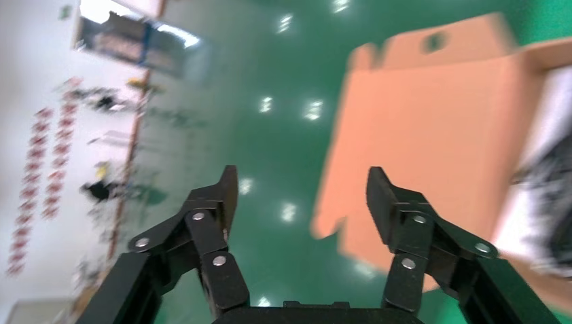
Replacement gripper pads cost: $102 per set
**How far away does the spot at <58, 30> sit from the point where this was shot?**
Roughly 351 centimeters from the viewpoint.

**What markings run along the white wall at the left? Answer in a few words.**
Two rows of red characters

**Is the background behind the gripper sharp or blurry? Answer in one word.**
Blurry

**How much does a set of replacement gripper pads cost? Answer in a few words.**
$102 per set

**Where along the depth axis is the lid seen at <432, 135>, counting from the camera?**
Close to 35 centimeters.

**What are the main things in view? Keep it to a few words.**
Black gripper, open cardboard box, green floor, white wall

